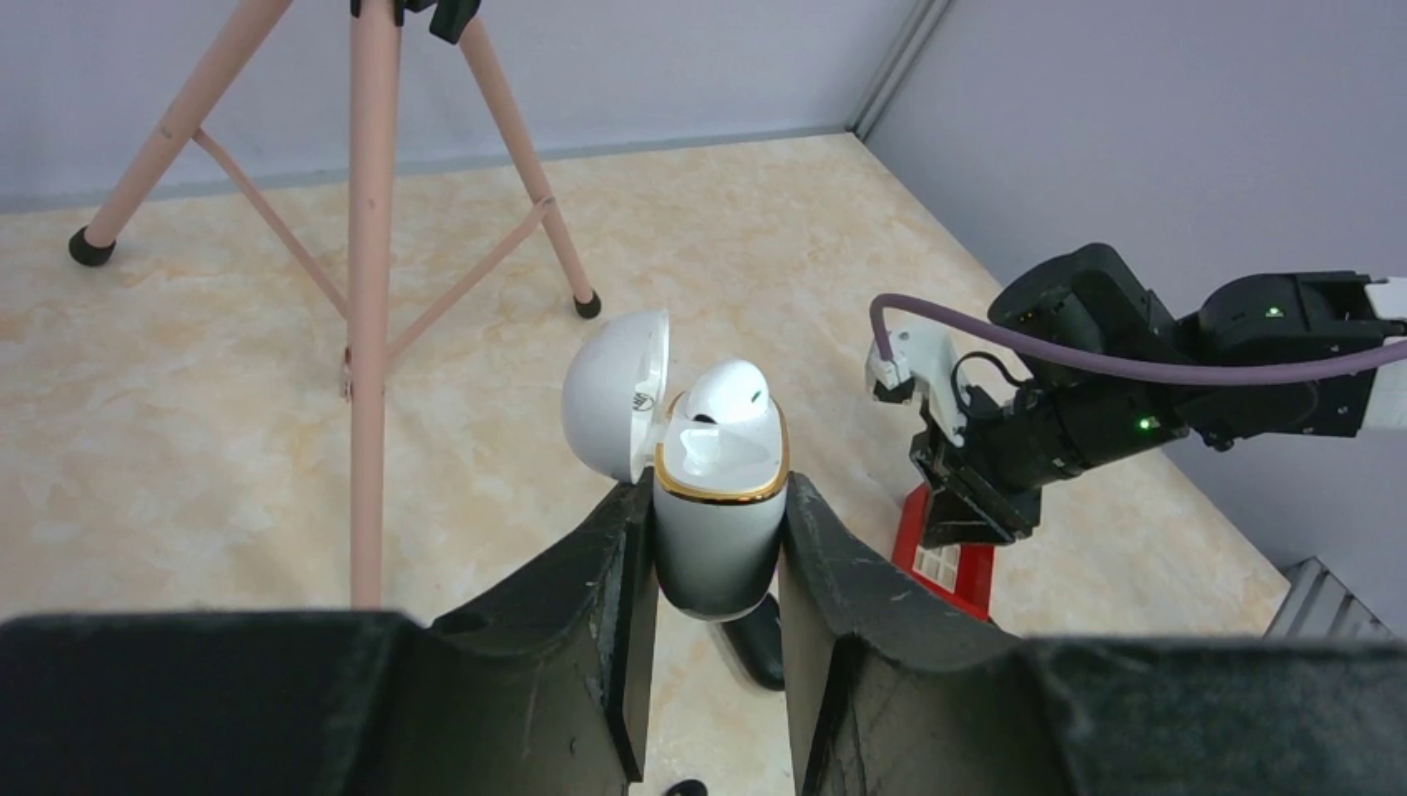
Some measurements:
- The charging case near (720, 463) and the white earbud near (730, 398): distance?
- The distance is about 11 mm.
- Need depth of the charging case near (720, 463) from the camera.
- It's 112 mm away.
